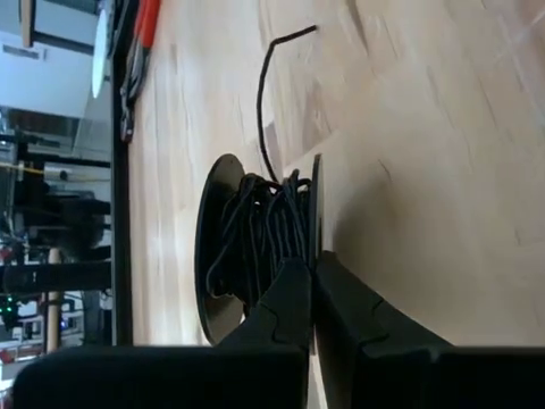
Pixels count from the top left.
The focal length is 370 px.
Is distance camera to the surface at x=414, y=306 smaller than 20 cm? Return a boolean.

true

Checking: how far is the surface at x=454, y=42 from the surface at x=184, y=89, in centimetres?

25.8 cm

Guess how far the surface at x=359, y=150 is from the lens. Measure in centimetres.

14.3 cm

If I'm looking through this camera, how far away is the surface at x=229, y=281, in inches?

5.1 in

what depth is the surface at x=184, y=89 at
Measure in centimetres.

32.5 cm

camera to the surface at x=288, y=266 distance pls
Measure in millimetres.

94 mm

